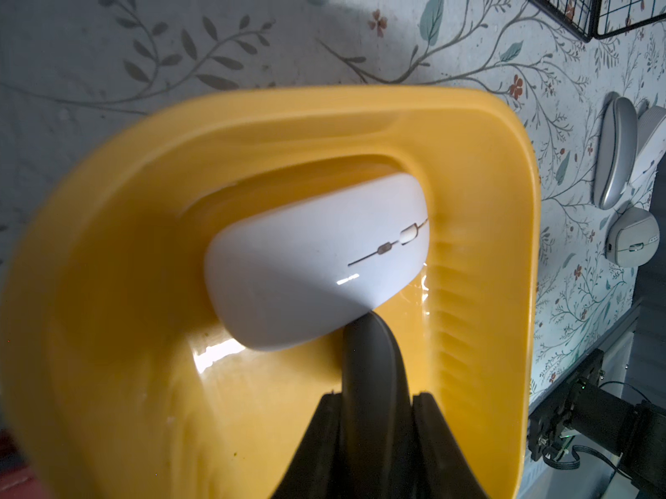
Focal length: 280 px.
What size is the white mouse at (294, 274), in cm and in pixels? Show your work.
Real span ≈ 10.0 cm
Edge pixels: (210, 301), (429, 231)
Span in the image = √((429 − 210)² + (301 − 231)²) = 230 px
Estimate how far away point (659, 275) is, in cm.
51.4
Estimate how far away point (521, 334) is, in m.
0.145
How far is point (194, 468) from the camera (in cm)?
10.9
